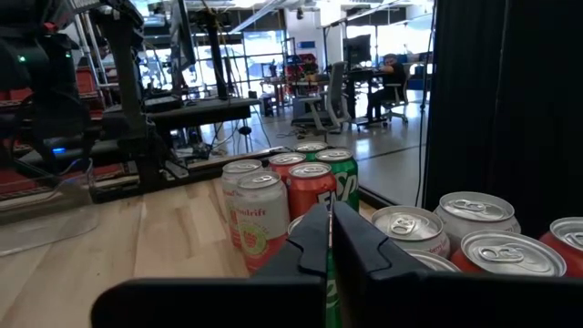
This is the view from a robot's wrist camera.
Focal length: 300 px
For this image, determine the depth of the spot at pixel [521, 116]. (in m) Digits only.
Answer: 1.067
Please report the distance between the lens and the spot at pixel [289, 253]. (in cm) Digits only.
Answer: 6.8
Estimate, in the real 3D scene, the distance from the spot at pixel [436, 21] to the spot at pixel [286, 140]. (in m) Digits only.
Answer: 2.298
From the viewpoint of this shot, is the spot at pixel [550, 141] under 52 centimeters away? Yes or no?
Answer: no
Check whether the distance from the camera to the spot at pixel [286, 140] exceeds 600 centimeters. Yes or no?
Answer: no
